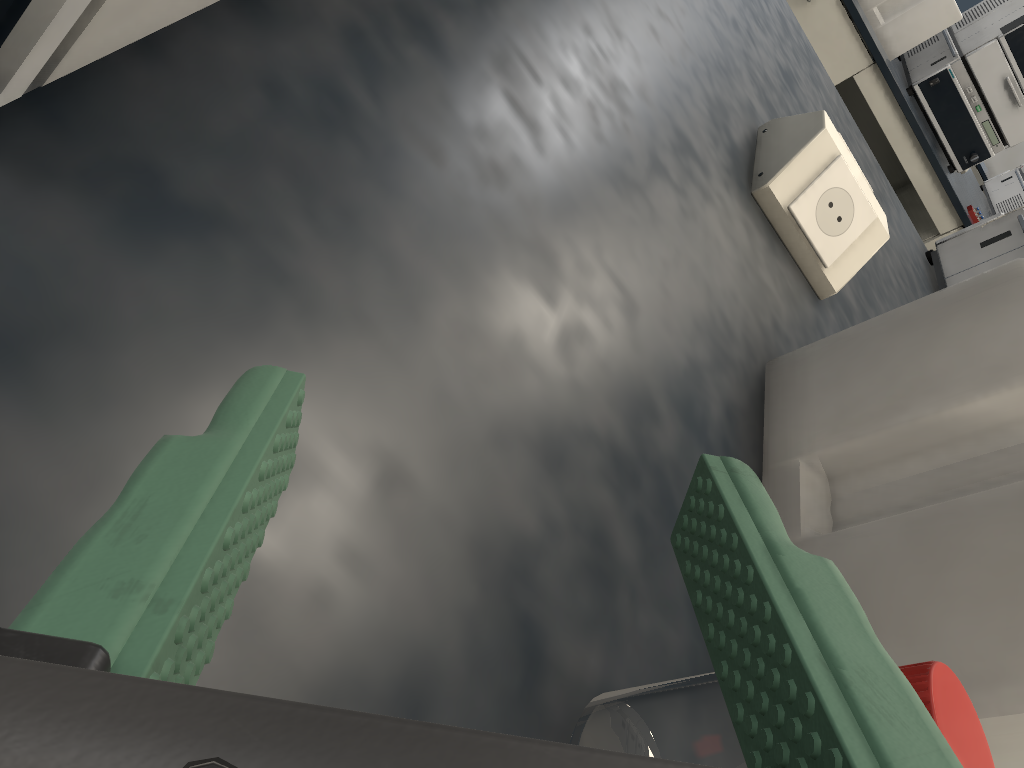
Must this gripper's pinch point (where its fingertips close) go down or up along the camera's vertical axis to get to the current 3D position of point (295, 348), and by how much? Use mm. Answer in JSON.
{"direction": "up", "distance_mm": 27}

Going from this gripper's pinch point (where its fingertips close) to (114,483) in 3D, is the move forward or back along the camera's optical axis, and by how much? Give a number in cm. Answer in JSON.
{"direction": "forward", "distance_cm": 7.4}

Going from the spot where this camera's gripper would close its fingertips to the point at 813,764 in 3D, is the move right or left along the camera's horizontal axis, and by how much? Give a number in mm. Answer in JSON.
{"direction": "right", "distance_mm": 38}

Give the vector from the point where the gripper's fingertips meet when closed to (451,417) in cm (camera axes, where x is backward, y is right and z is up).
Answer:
(-19.4, -2.3, 0.0)

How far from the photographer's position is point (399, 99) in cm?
40.7

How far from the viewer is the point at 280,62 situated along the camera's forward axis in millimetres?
348

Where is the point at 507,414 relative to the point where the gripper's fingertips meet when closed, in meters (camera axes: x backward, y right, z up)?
(-0.225, 0.001, 0.000)

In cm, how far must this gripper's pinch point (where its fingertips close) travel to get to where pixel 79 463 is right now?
13.3

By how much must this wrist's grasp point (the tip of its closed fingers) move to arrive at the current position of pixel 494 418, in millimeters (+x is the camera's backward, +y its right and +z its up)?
(-217, -5, -1)

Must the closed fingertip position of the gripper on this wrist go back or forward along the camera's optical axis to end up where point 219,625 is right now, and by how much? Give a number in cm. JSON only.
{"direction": "back", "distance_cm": 4.6}

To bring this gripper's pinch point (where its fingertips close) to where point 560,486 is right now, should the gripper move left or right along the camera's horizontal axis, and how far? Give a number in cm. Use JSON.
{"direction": "right", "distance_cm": 2.6}

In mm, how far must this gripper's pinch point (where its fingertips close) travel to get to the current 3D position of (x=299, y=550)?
136

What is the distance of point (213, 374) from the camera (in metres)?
0.264

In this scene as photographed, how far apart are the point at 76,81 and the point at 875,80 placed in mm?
3076

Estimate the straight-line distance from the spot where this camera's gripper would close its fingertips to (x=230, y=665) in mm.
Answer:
129

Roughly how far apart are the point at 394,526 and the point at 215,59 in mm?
193

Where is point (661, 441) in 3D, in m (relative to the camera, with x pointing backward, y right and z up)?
(-0.484, 0.088, -0.034)

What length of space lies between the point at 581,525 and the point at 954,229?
320.5cm

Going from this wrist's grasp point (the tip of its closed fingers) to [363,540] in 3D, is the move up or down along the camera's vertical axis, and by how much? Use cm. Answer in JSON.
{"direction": "down", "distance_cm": 4.0}

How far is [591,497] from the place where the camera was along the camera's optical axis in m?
0.405
